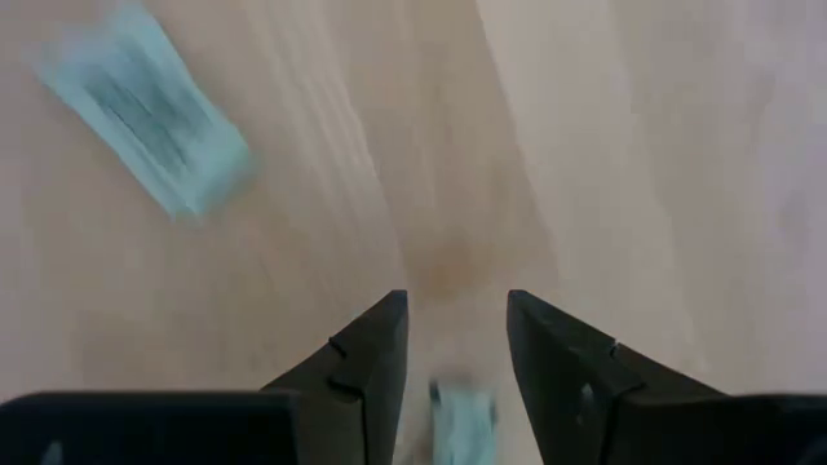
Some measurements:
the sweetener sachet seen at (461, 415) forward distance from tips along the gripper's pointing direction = 0.8 centimeters
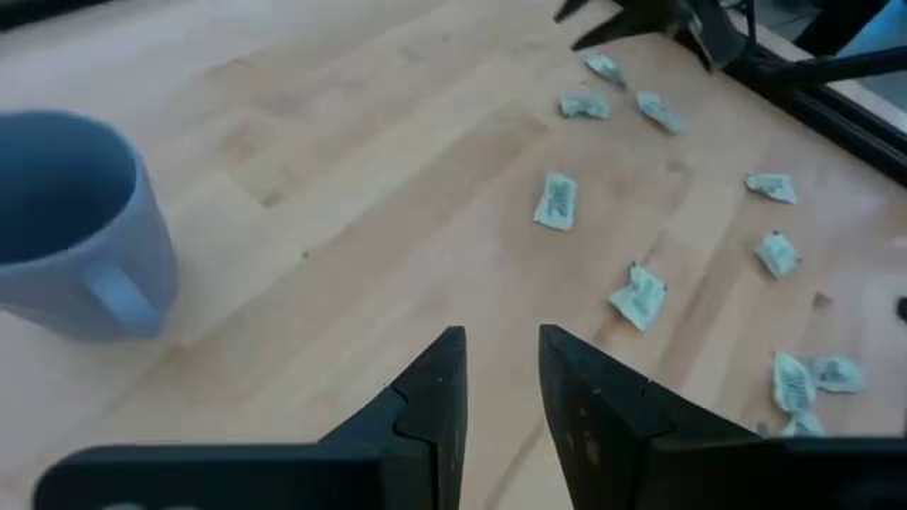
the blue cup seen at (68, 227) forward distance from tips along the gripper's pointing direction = 15.1 centimeters
